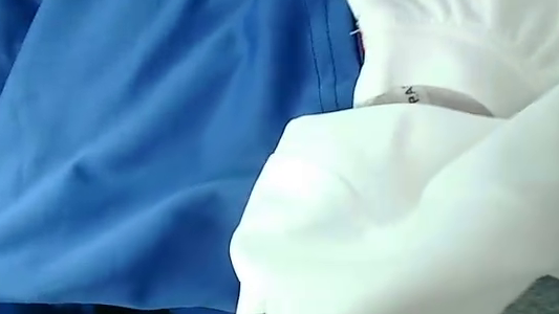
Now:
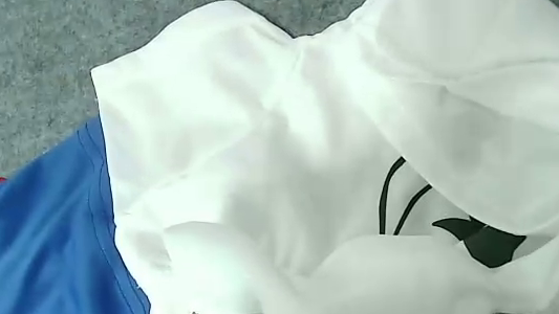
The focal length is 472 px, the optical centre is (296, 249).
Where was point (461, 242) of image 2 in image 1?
out of view
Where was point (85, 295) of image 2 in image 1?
[266, 34]
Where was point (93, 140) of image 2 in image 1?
out of view
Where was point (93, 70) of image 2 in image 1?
out of view
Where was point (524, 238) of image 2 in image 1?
out of view
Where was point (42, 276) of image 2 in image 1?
out of view
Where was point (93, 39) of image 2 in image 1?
out of view
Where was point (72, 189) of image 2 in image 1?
out of view
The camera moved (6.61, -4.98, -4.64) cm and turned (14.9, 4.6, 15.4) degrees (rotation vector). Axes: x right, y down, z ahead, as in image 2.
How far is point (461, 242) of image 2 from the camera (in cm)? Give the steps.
Same point in image 1: out of view, so can't triangulate
Depth by eye: about 22.0 cm
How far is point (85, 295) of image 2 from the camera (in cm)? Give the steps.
Same point in image 1: (266, 34)
Lens distortion: small
Corrected for the turn = (266, 34) rotated by (-14.9, -4.6, -15.4) degrees = (195, 185)
Shift in x = 195 - 85 = 110 px
Pixels from centre = 195 - 296 = -101 px
Depth = (focal length * move right - pixels from centre * move ahead) / shift = (472 * 6.61 - (-101) * (-4.64)) / 110 = (3119.92 - 468.64) / 110 = 2651.28 / 110 = 24.1 cm
